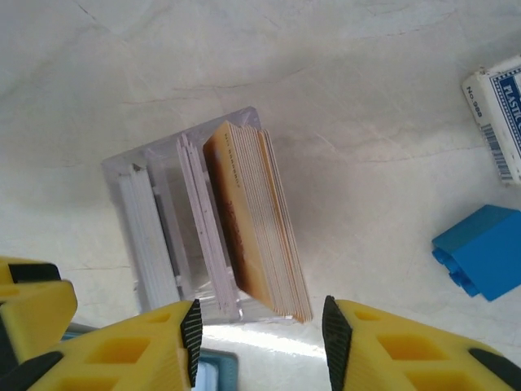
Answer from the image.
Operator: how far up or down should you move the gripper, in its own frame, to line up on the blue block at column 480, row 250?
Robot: down: 2.4 centimetres
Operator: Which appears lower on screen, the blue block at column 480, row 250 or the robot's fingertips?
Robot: the robot's fingertips
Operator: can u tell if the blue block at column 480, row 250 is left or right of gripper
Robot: right
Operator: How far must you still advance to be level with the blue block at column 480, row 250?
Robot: approx. 6.6 centimetres
